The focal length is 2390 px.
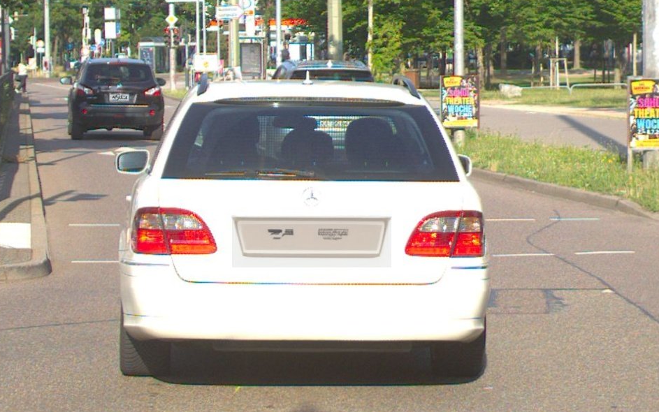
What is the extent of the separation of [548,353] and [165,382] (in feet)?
7.90

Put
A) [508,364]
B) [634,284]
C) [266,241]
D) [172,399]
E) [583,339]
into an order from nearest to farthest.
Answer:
[266,241], [172,399], [508,364], [583,339], [634,284]

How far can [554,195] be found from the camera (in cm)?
2631

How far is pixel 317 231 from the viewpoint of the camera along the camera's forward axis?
10.5 metres

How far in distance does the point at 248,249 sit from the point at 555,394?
166 cm

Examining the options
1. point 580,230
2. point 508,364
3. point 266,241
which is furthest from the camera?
point 580,230

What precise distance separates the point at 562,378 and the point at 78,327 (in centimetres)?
330

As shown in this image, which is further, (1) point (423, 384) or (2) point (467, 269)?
(1) point (423, 384)

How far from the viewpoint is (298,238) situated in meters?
10.6

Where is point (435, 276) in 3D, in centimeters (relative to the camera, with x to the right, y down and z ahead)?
(47, 31, 1050)

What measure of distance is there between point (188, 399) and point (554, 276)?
661cm

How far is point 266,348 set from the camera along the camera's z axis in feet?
34.8

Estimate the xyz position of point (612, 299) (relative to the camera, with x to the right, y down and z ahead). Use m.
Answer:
(1.82, 0.60, 15.40)

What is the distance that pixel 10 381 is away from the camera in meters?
11.4

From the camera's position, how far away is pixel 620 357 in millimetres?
12565

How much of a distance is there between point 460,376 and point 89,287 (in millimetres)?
6141

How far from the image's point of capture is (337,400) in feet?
35.6

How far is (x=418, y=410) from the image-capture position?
10603 mm

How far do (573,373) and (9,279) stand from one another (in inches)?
228

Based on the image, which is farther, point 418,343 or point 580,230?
point 580,230

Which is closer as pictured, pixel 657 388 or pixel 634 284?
pixel 657 388

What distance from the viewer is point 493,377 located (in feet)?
37.1

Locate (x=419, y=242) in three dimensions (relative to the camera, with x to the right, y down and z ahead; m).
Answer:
(0.39, 0.16, 10.50)
